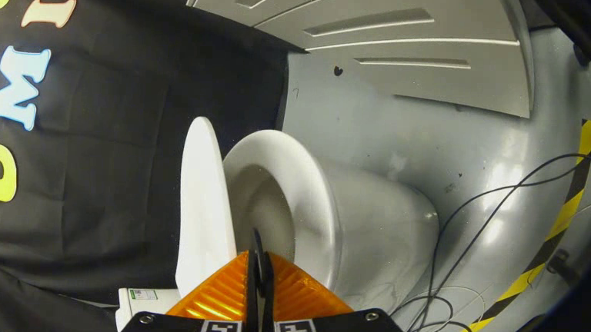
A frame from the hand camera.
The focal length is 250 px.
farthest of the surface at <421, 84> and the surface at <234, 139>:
the surface at <234, 139>
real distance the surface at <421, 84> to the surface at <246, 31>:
97 centimeters
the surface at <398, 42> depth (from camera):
28 centimeters
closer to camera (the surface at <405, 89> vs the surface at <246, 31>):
the surface at <405, 89>
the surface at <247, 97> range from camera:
111 centimeters
